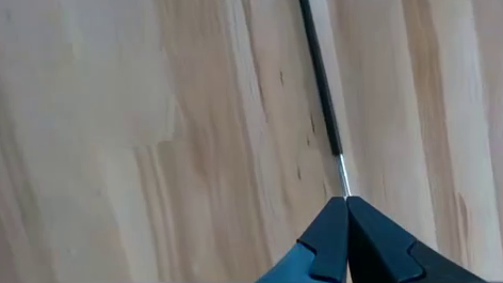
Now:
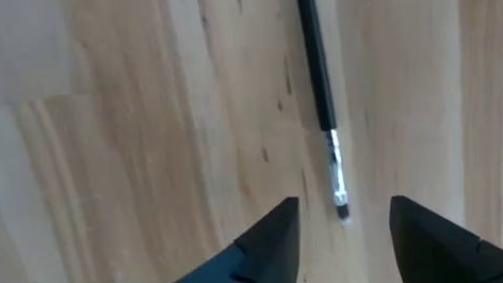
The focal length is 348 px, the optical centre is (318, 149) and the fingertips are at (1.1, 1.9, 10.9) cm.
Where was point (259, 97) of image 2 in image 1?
[294, 136]
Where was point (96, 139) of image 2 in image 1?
[187, 168]
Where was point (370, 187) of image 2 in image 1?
[367, 191]
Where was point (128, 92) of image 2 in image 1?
[210, 135]
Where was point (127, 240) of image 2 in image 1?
[203, 241]
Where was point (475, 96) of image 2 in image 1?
[428, 125]
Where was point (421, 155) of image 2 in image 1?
[399, 167]
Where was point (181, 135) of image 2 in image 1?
[244, 162]
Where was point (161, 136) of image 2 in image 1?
[231, 163]
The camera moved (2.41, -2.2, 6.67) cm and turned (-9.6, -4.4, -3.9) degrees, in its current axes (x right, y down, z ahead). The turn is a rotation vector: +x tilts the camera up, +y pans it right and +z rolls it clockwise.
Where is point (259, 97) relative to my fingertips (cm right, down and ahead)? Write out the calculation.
In image 1: (294, 136)
Lens distortion: small
With the camera's turn undone = (294, 136) rotated by (9.6, 4.4, 3.9) degrees = (324, 76)
Parallax in x = 324 − 259 = 65 px
Pixels from centre = 324 − 318 = 6 px
Depth = (focal length × move right − pixels from centre × move ahead) / parallax = (348 × 2.41 − 6 × 6.67) / 65 = (838.68 − 40.02) / 65 = 798.66 / 65 = 12.3 cm
Right of the camera = (x − centre x) × depth / focal length = (259 − 318) × 12.3 / 348 = -2.1 cm
Down from the camera = (y − centre y) × depth / focal length = (97 − 149) × 12.3 / 348 = -1.8 cm
Offset = (right, down, depth) − fingertips = (-2.1, -1.8, 12.3) − (1.1, 1.9, 10.9) = (-3.2, -3.7, 1.4) cm
Would the fingertips close on that exact spot? no
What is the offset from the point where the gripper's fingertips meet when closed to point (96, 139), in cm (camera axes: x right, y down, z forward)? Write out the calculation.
In image 1: (187, 168)
Lens distortion: small
With the camera's turn undone = (187, 168) rotated by (9.6, 4.4, 3.9) degrees = (217, 102)
Parallax in x = 217 − 96 = 121 px
Pixels from centre = 217 − 318 = -101 px
Depth = (focal length × move right − pixels from centre × move ahead) / parallax = (348 × 2.41 − (-101) × 6.67) / 121 = (838.68 − (-673.67)) / 121 = 1512.35 / 121 = 12.5 cm
Right of the camera = (x − centre x) × depth / focal length = (96 − 318) × 12.5 / 348 = -8.0 cm
Down from the camera = (y − centre y) × depth / focal length = (139 − 149) × 12.5 / 348 = -0.4 cm
Offset = (right, down, depth) − fingertips = (-8.0, -0.4, 12.5) − (1.1, 1.9, 10.9) = (-9.1, -2.3, 1.6) cm
Would the fingertips close on that exact spot? no
